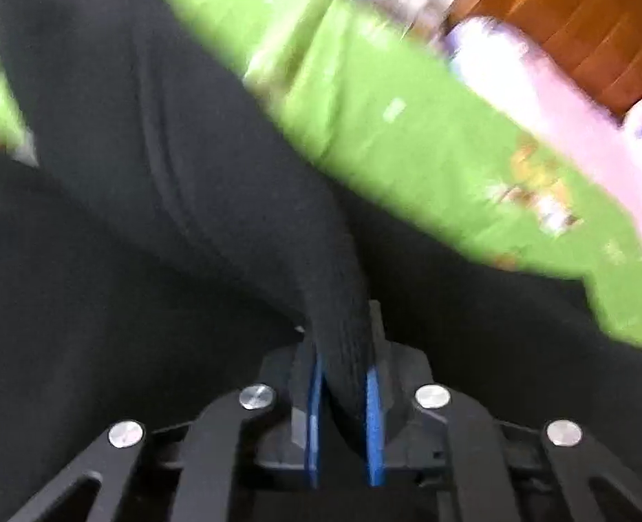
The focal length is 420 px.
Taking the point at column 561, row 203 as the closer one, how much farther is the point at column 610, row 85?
around 32.8 in
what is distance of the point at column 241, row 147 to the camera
around 5.0 in
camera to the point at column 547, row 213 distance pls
around 15.5 in
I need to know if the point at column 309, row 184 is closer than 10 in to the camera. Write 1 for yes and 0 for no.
1
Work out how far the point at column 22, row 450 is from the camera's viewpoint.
around 4.3 in
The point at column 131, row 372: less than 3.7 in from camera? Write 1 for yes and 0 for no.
0
